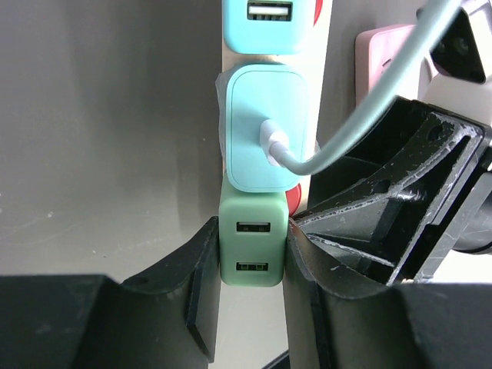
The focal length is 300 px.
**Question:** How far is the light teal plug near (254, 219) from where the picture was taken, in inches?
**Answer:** 4.4in.

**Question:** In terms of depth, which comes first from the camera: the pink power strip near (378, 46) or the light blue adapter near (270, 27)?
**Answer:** The light blue adapter.

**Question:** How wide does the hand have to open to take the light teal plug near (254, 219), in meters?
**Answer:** 0.026m.

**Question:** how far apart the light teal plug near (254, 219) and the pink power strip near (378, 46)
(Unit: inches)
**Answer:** 7.5in.

